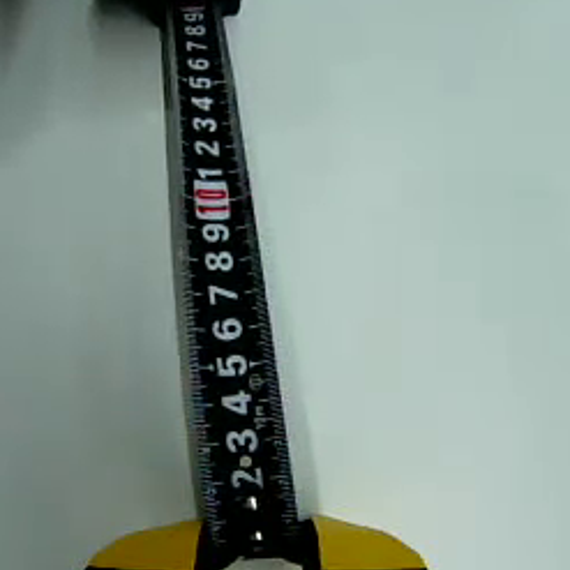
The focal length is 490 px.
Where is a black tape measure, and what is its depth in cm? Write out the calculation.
Position in the image: (231, 372)
Opposite edges: (177, 285), (262, 273)
Size in the image = √((262 − 177)² + (285 − 273)²) = 86 px
Physical size ≈ 2.2 cm
Depth = focal length × physical size / size in the image = 490 × 2.2 / 86 = 12.5 cm
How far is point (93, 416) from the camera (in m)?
0.135
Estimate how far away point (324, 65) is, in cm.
17.1
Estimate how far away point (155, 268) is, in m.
0.149
